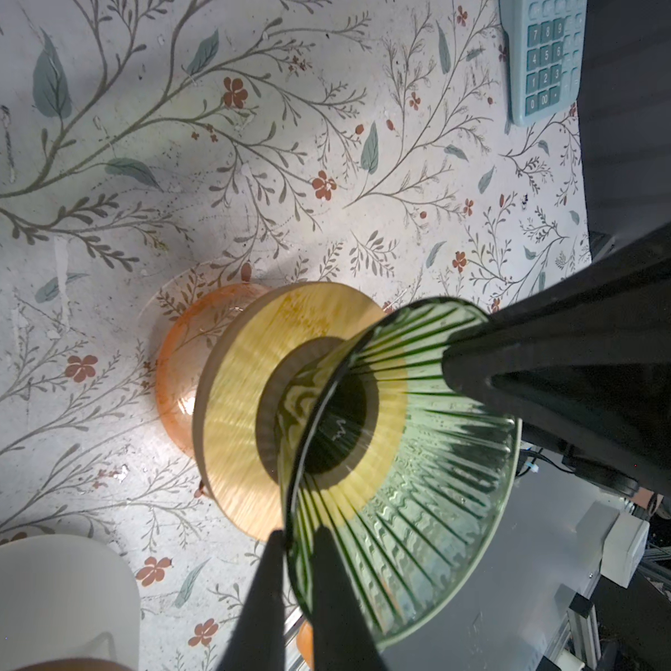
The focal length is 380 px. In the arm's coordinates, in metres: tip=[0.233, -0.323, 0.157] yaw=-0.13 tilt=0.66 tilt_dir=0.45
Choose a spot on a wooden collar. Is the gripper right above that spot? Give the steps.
Wooden collar: at (239, 419)
Where the gripper would land: (224, 477)
Offset right in the image: about 0.006 m
Offset up in the image: about 0.019 m
Image right, in the arm's axes = (cos(yaw), sin(yaw)) = (cos(-0.13), sin(-0.13)) = (0.992, -0.130)
Image up, in the arm's axes = (-sin(yaw), cos(yaw)) = (0.130, 0.992)
Move = offset right * image right + offset up * image up = 0.006 * (0.992, -0.130) + 0.019 * (0.130, 0.992) = (0.008, 0.018) m
Goal = tip + move = (0.233, -0.323) + (0.008, 0.018) = (0.241, -0.305) m
Distance to move = sqrt(0.008^2 + 0.018^2) = 0.01970 m
Lined up (within 0.02 m)? 0.01970 < 0.02, so yes
